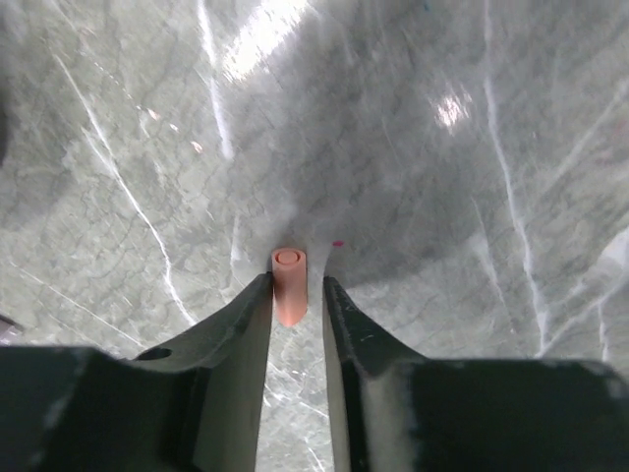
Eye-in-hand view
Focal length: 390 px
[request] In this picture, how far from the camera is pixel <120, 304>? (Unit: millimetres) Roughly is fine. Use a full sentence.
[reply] Judging by eye, pixel <120, 304> is 181 millimetres from the camera.
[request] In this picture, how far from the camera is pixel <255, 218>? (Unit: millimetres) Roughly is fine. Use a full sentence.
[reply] Judging by eye, pixel <255, 218> is 138 millimetres from the camera.
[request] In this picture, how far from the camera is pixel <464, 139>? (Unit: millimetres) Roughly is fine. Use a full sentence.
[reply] Judging by eye, pixel <464, 139> is 109 millimetres from the camera.
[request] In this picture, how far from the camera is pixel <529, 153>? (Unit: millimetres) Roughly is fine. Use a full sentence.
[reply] Judging by eye, pixel <529, 153> is 109 millimetres from the camera.
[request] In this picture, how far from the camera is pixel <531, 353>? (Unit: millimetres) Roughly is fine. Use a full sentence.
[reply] Judging by eye, pixel <531, 353> is 157 millimetres from the camera.
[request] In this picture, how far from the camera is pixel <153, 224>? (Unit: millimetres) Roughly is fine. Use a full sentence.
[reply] Judging by eye, pixel <153, 224> is 147 millimetres from the camera.
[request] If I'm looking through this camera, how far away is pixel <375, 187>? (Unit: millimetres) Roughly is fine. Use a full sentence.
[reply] From the lens, pixel <375, 187> is about 123 millimetres away.
